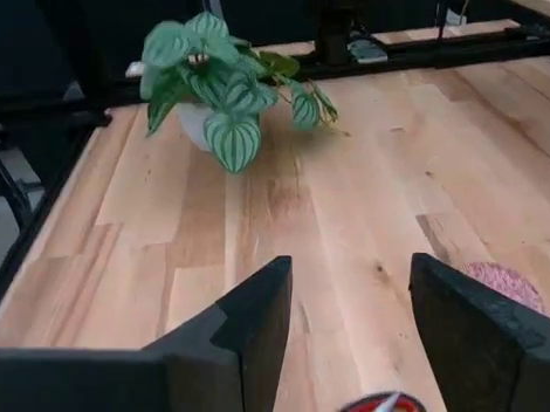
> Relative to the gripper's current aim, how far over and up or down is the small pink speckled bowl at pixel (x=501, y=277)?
Centering the claw on the small pink speckled bowl means moving it 0.113m right and 0.078m down.
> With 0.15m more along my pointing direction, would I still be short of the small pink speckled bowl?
No.
